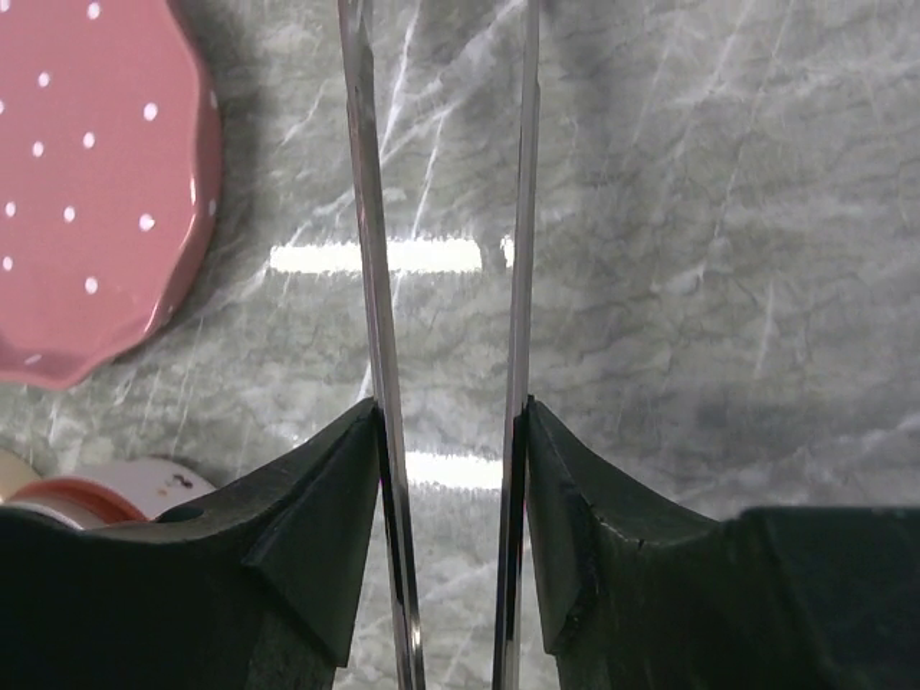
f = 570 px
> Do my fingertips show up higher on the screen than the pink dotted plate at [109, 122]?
No.
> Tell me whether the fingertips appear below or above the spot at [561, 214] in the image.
Below.
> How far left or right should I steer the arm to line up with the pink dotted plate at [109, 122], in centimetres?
14.5 centimetres to the left.
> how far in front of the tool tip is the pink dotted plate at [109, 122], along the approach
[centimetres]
13.5 centimetres.
